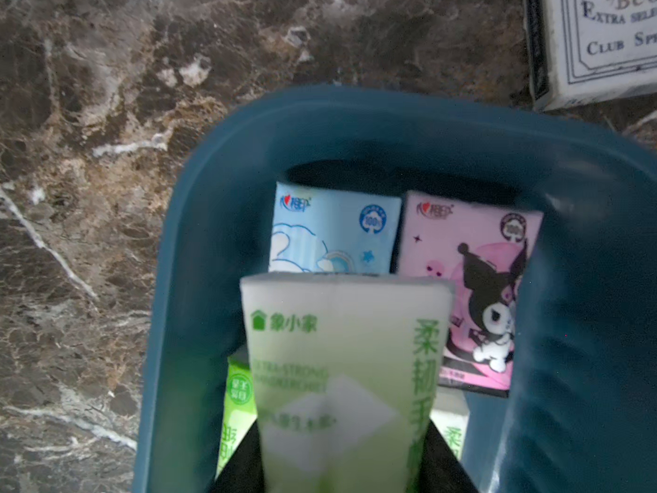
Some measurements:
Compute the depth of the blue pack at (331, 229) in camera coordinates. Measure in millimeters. 129 millimetres
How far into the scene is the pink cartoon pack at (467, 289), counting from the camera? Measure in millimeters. 124 millimetres
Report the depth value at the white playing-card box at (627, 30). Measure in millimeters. 121 millimetres
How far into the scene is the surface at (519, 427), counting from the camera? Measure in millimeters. 153 millimetres
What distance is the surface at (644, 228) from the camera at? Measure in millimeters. 101 millimetres
